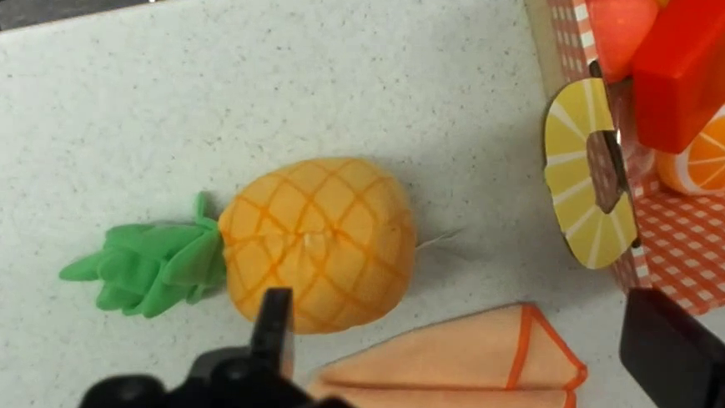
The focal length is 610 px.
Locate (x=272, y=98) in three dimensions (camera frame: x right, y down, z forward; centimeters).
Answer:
(-4.7, -5.5, 32.1)

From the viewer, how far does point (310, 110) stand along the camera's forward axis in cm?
32.7

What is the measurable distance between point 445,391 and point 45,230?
0.24m

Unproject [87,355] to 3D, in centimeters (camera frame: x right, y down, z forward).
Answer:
(-15.2, 8.3, 32.8)

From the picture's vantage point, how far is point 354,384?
358 mm

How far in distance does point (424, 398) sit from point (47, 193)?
0.24m

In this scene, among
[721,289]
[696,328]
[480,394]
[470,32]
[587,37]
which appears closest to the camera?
[696,328]

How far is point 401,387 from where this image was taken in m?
0.36

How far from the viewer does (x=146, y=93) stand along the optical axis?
12.07 inches

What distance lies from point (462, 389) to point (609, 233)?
156 mm

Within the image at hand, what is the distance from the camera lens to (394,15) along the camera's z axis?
32.5cm

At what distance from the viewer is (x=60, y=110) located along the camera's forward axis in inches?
11.79

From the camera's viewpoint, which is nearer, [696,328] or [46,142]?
[696,328]

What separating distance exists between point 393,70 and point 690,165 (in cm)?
16.8

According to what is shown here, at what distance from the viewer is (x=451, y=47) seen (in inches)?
13.21

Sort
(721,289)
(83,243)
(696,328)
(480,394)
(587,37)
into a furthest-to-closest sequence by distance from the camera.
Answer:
(480,394)
(83,243)
(721,289)
(587,37)
(696,328)

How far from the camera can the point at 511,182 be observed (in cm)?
36.1

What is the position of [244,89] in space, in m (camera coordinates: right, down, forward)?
(-0.061, -0.059, 0.317)

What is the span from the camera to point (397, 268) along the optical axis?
277 millimetres

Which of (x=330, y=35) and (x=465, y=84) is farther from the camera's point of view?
(x=465, y=84)

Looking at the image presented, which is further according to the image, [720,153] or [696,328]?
[720,153]

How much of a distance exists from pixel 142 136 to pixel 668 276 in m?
0.27
